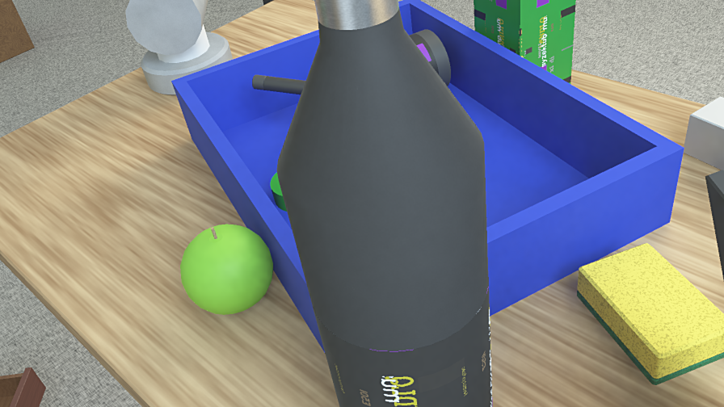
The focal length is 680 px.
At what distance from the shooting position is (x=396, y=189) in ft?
0.823

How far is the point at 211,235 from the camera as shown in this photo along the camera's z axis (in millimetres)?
523

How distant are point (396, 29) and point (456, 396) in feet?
0.603

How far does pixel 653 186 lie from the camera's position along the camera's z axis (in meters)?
0.520

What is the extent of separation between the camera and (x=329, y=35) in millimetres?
242

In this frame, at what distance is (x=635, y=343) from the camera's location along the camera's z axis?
1.470 ft

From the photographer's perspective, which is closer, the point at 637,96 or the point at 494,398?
the point at 494,398

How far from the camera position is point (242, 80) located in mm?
744

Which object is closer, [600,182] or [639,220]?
[600,182]

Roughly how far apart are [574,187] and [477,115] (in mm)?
240

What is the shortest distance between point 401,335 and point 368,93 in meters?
0.111

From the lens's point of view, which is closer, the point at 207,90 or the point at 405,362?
the point at 405,362

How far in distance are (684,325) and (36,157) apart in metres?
0.690

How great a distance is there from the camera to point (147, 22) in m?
0.797

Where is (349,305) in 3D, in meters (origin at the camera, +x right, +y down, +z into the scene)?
(-0.005, 0.044, 0.289)

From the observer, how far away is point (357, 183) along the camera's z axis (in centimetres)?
25.1

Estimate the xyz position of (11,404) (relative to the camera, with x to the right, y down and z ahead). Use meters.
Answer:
(-0.625, 0.359, 1.211)
